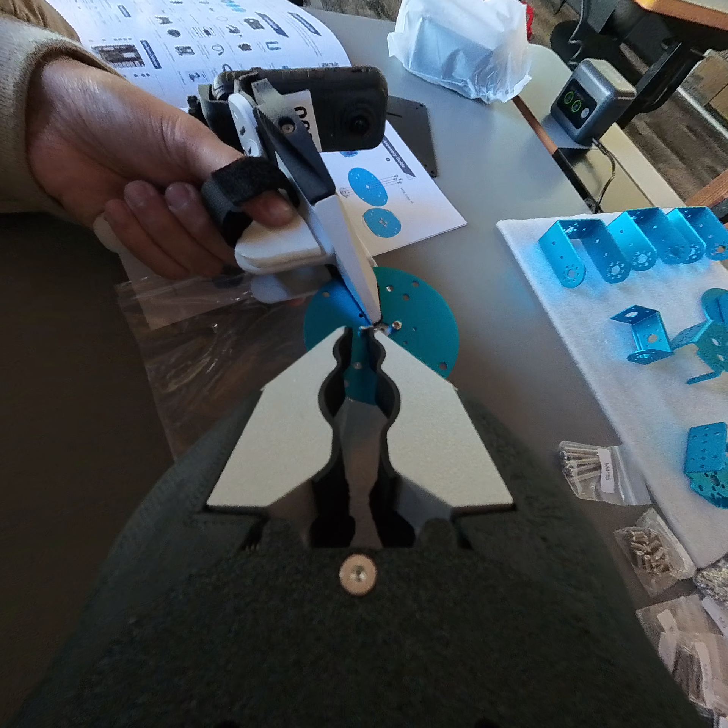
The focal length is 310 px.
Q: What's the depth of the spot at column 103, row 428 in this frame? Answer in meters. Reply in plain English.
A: The spot at column 103, row 428 is at a depth of 0.168m.
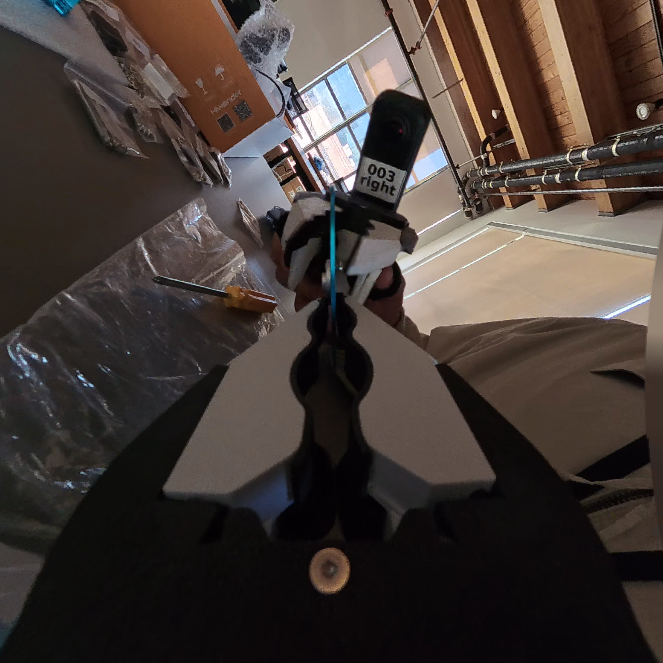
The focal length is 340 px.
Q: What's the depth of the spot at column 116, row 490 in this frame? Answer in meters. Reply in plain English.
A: The spot at column 116, row 490 is at a depth of 0.065m.
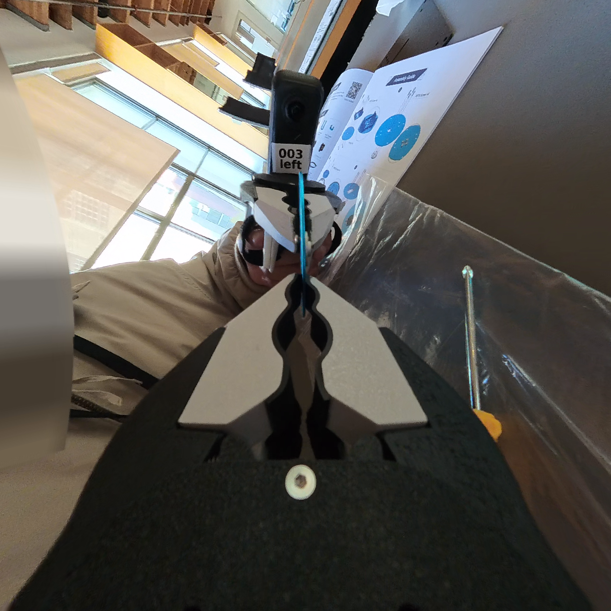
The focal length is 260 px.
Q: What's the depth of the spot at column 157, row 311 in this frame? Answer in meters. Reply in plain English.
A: The spot at column 157, row 311 is at a depth of 0.361m.
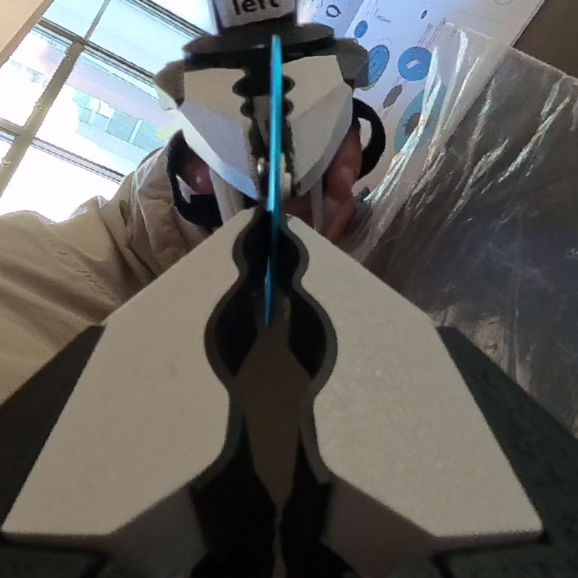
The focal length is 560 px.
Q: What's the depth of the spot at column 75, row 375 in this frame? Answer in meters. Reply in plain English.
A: The spot at column 75, row 375 is at a depth of 0.085m.
